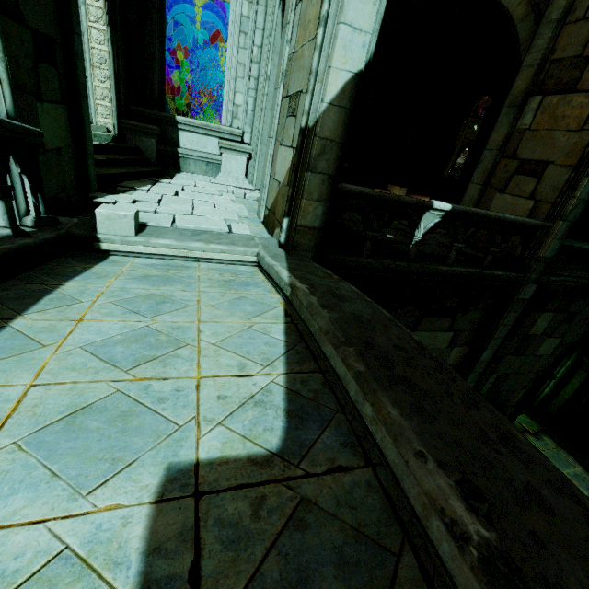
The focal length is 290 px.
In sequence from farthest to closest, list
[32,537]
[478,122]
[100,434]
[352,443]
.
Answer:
[478,122] > [352,443] > [100,434] > [32,537]

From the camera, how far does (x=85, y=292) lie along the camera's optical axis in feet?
9.43

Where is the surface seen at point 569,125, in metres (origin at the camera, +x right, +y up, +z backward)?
(5.74, 3.53, -6.16)

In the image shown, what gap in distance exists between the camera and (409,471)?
1336 mm

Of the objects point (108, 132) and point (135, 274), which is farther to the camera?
point (108, 132)

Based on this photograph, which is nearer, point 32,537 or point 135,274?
point 32,537

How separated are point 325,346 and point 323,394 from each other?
0.35m

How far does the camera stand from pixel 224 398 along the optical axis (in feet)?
6.07

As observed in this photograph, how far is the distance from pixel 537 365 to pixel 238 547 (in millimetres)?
11593

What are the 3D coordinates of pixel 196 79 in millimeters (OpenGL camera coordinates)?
(-4917, 10780, -14773)

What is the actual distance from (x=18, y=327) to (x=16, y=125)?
228 cm

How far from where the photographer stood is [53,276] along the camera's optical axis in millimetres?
3152

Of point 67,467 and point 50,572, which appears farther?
point 67,467

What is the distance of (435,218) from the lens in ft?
18.7

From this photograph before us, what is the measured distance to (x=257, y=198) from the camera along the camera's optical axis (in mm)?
8625

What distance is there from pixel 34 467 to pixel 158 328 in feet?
4.12

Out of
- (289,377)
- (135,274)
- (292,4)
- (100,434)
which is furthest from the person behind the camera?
(292,4)

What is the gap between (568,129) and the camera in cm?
617

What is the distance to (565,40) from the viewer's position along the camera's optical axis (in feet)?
20.6

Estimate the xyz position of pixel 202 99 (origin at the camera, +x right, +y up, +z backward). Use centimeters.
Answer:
(-478, 1007, -1523)

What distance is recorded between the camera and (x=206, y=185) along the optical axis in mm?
8438

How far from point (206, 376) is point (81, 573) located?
107 centimetres

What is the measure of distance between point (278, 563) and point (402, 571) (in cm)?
52
